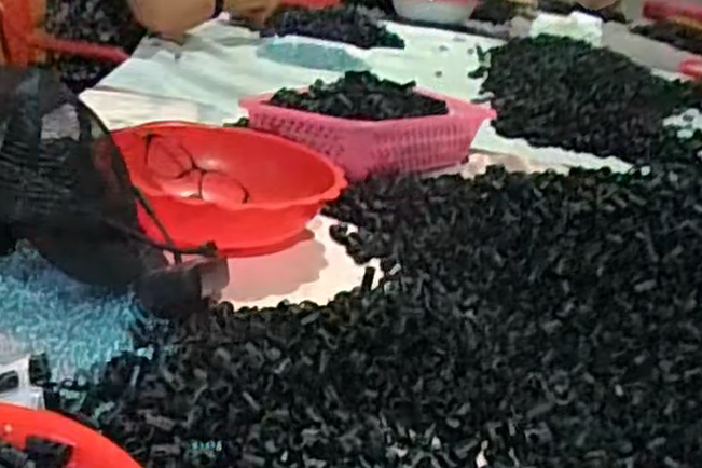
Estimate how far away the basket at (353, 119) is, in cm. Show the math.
Opposite edges: (246, 98), (465, 159)
Actual span ≈ 29.7 cm
Span in the image = √((465 − 246)² + (159 − 98)²) = 227 px
Focal length ≈ 820 px
Depth = focal length × actual span / span in the image = 820 × 29.7 / 227 = 107.3 cm
